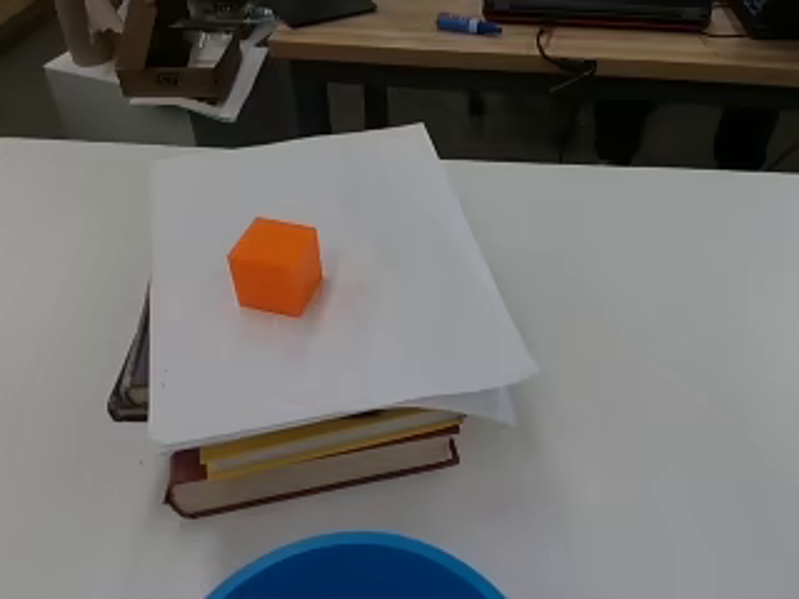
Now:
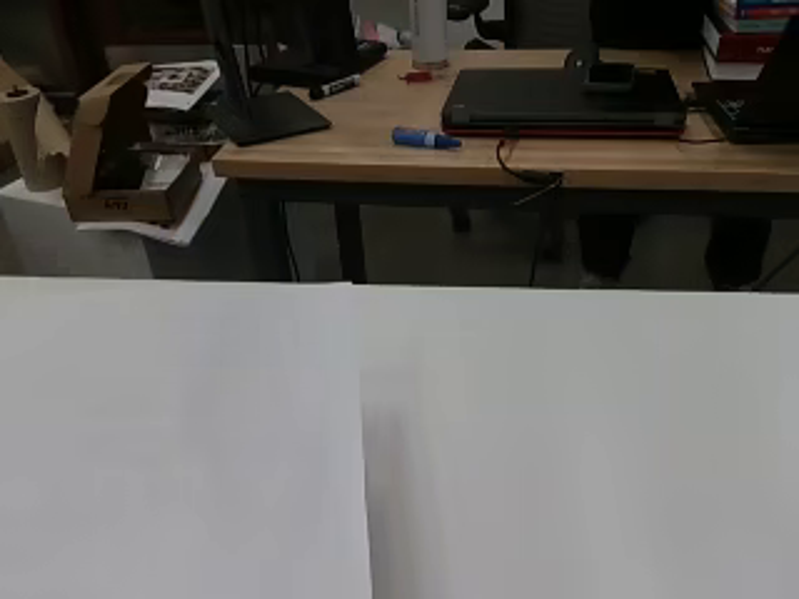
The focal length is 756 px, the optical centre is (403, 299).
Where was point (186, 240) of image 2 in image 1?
[231, 117]
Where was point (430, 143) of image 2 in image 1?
[473, 29]
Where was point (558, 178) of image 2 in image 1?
[592, 66]
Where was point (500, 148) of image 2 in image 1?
[540, 36]
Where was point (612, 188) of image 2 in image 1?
[640, 77]
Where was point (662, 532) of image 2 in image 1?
[685, 345]
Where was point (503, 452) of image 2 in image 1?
[562, 289]
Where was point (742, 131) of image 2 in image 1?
[762, 28]
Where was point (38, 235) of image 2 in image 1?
[88, 109]
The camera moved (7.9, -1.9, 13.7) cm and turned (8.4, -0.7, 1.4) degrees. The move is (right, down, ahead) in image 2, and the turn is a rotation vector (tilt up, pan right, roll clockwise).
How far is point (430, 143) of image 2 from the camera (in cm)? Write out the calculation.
Same point in image 1: (473, 29)
Lens distortion: small
With the camera's turn undone = (473, 29) rotated by (-8.4, 0.7, -1.4) degrees = (474, 147)
Parallax in x = 474 - 430 = 44 px
Pixels from centre = 474 - 403 = 71 px
Depth = (focal length * move right - pixels from centre * move ahead) / parallax = (756 * 7.9 - 71 * 13.7) / 44 = (5972.4 - 972.7) / 44 = 4999.7 / 44 = 113.6 cm
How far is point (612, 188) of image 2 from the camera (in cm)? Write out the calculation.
Same point in image 1: (640, 77)
Lens distortion: small
With the camera's turn undone = (640, 77) rotated by (-8.4, 0.7, -1.4) degrees = (638, 187)
Parallax in x = 638 - 612 = 26 px
Pixels from centre = 638 - 403 = 235 px
Depth = (focal length * move right - pixels from centre * move ahead) / parallax = (756 * 7.9 - 235 * 13.7) / 26 = (5972.4 - 3219.5) / 26 = 2752.9 / 26 = 105.9 cm
